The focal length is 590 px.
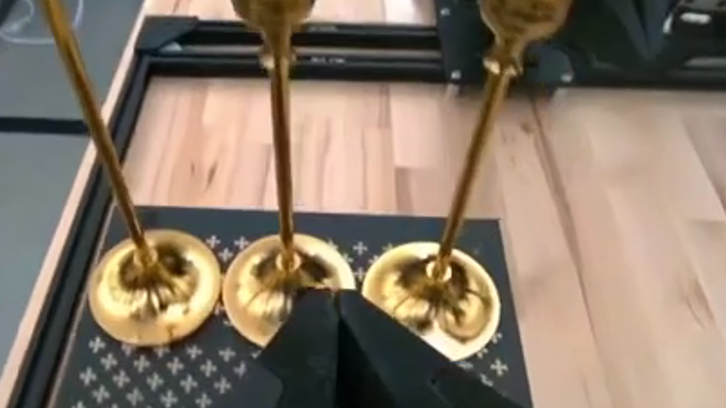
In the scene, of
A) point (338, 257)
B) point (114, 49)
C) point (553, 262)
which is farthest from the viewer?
point (114, 49)

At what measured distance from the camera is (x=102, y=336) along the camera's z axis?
0.269 meters

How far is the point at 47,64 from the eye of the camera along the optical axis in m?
1.871

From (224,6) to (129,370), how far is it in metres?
0.527

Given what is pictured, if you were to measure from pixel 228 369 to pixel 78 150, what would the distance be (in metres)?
1.590

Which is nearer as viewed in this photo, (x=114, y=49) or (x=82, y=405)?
(x=82, y=405)

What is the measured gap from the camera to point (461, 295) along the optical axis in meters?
0.296

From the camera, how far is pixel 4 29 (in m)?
1.974

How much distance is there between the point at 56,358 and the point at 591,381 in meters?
0.377

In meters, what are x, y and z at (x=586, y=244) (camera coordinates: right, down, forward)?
(0.179, 0.034, 0.504)

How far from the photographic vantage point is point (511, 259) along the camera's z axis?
0.488 meters

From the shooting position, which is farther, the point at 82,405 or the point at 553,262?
the point at 553,262

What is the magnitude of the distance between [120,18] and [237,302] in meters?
2.092

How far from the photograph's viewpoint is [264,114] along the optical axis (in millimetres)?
571

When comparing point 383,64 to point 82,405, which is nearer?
point 82,405

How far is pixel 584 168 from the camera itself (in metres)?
0.558

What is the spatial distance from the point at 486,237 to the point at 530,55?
345 mm

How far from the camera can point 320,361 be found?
74 mm

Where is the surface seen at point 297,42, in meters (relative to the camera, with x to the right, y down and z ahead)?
(-0.072, -0.174, 0.630)

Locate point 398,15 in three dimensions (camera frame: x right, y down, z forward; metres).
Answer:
(0.038, -0.217, 0.689)

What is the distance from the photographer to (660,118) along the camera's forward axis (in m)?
0.609

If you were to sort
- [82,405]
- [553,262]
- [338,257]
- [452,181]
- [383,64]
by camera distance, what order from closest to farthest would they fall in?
1. [82,405]
2. [338,257]
3. [553,262]
4. [452,181]
5. [383,64]

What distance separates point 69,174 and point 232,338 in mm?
1520
